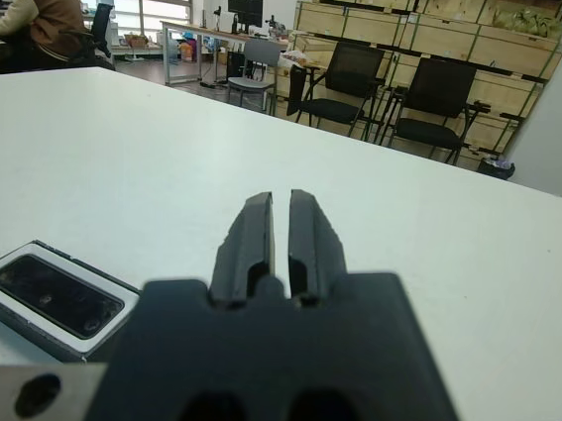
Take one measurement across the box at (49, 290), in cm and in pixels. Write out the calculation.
Real size ≈ 5.6 cm
Edges: (26, 338), (68, 255)
Apparent size = √((68 - 26)² + (338 - 255)²) = 93 px
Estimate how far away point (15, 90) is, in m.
0.569
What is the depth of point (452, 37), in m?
2.427
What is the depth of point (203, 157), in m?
0.438
